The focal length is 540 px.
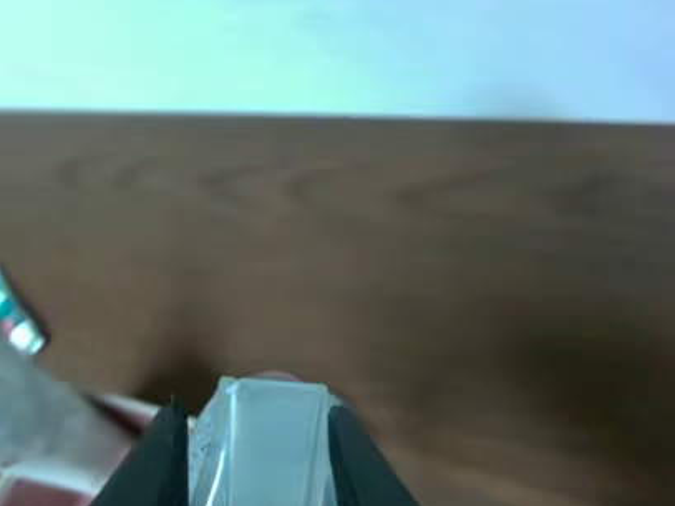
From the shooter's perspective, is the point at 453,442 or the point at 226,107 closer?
the point at 453,442

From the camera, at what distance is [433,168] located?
519 millimetres

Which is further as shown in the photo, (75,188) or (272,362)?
(75,188)

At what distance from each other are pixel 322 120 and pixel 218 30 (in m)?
0.140

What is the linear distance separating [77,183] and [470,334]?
0.448 metres

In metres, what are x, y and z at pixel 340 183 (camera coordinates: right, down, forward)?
(0.001, -0.067, 0.525)

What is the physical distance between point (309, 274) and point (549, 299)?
18.9cm

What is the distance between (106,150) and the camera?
1.975ft

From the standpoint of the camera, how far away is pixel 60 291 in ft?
1.639

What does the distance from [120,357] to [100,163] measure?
25.6 centimetres

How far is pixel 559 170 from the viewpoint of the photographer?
0.498 metres

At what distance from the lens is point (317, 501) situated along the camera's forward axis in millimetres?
71

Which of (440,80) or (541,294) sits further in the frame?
(440,80)

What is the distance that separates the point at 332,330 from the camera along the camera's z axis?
0.441 metres

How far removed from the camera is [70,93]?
2.093 feet

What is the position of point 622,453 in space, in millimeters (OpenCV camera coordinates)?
(179, 128, 370)

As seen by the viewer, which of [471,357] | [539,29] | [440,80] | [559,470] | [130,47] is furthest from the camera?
[130,47]

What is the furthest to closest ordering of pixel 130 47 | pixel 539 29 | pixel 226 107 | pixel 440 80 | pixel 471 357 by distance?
pixel 226 107 > pixel 130 47 > pixel 440 80 > pixel 539 29 > pixel 471 357

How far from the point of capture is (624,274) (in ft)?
1.436

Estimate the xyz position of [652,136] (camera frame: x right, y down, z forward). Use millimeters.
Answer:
(268, -100, 504)

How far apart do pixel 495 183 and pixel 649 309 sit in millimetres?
154

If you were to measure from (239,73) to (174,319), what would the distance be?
264mm

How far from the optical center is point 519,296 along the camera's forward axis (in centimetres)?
43.8
